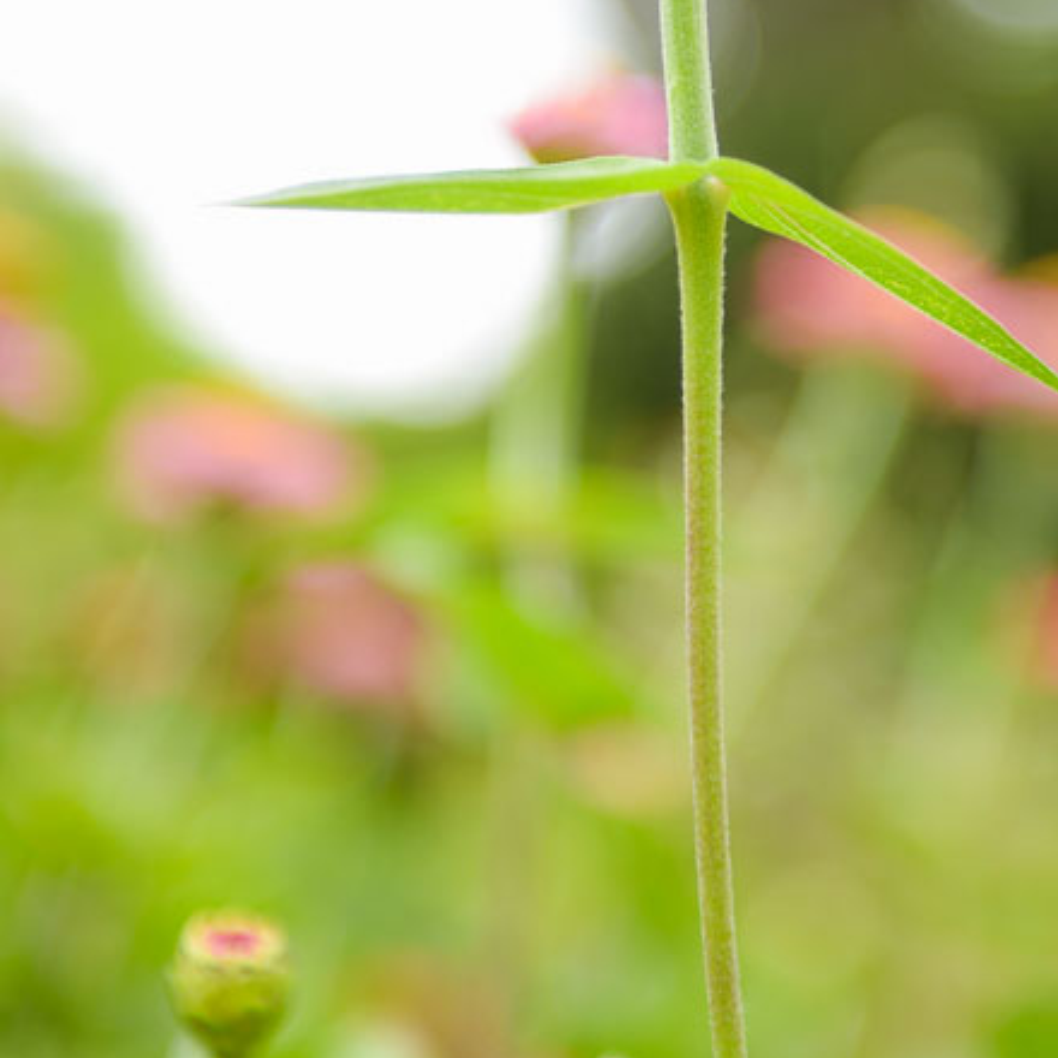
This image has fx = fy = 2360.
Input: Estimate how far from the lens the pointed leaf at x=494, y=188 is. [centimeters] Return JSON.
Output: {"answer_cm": 25.8}
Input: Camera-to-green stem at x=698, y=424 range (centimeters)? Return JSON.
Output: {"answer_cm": 27.3}
